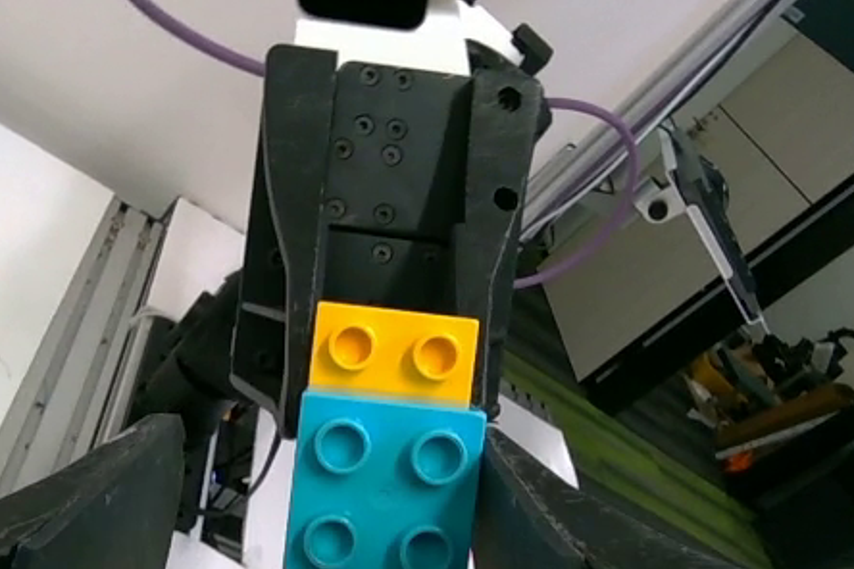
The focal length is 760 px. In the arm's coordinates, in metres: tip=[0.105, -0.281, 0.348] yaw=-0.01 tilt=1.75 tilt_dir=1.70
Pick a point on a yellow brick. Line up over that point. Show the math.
Yellow brick: pixel (372, 350)
Going straight down, the gripper lands at: (317, 437)
Gap right in the image ≈ -0.002 m
Gap up in the image ≈ 0.005 m
Image right, in the arm's axes = (cos(yaw), sin(yaw)) = (cos(-0.01), sin(-0.01)) = (1.000, -0.010)
Image up, in the arm's axes = (-sin(yaw), cos(yaw)) = (0.010, 1.000)
Move = gap right · image right + gap up · image up = -0.002 · (1.000, -0.010) + 0.005 · (0.010, 1.000) = (-0.002, 0.005) m
Goal = tip + move = (0.105, -0.281) + (-0.002, 0.005) = (0.103, -0.276) m
Length of the move = √((-0.002)² + 0.005²) = 0.005 m
Lined up to begin with (within 0.02 m)? 0.005 < 0.02, so yes
